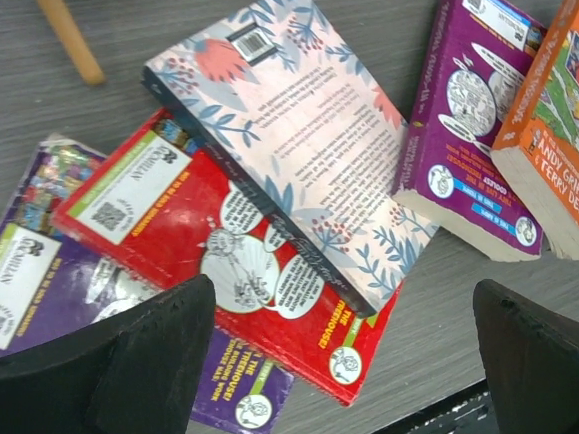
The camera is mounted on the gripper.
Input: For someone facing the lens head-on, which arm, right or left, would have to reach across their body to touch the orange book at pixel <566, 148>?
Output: right
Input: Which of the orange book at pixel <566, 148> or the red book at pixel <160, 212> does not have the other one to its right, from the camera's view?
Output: the orange book
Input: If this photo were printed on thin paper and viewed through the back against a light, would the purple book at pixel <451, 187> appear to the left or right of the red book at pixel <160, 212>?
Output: left
